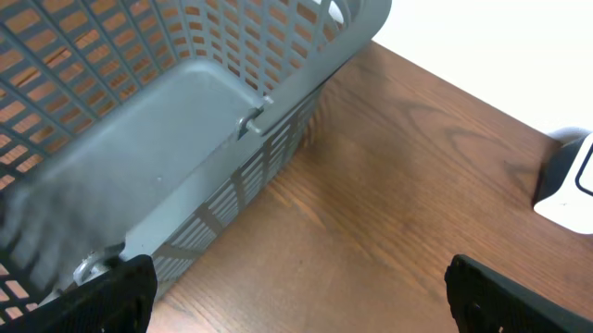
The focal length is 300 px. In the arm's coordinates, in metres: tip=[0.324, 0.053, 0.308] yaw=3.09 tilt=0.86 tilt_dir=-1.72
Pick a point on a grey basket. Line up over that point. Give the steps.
Grey basket: at (196, 74)
Spot straight below the gripper: (269, 289)
Offset right in the image ≈ -0.127 m
Offset up in the image ≈ 0.311 m
Image right, in the arm's axes = (cos(yaw), sin(yaw)) = (cos(3.09), sin(3.09)) = (-0.999, 0.052)
Image up, in the arm's axes = (-sin(yaw), cos(yaw)) = (-0.052, -0.999)
Move = offset right * image right + offset up * image up = -0.127 * (-0.999, 0.052) + 0.311 * (-0.052, -0.999) = (0.111, -0.317) m
New position = tip + move = (0.324, 0.053) + (0.111, -0.317) = (0.435, -0.264) m
Length of the move = sqrt(0.111^2 + (-0.317)^2) = 0.336 m
Lined up already (within 0.02 m)? 0.336 >= 0.02, so no
